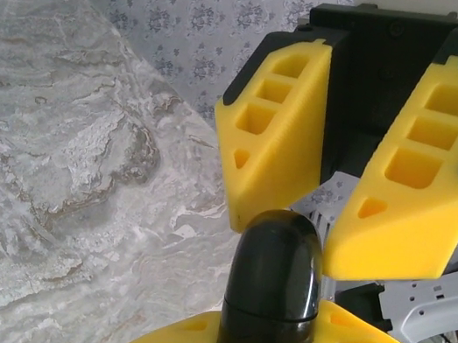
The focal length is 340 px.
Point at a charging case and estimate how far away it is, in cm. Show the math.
Pixel: (268, 314)
Edge pixels: (223, 305), (315, 318)
Span in pixels = √((315 - 223)² + (318 - 305)²) = 93 px
Actual span ≈ 1.9 cm
Distance = focal length · actual span / span in pixels = 340 · 1.9 / 93 = 6.9 cm
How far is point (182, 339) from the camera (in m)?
0.072
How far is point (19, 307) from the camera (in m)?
0.291
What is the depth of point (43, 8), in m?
0.486
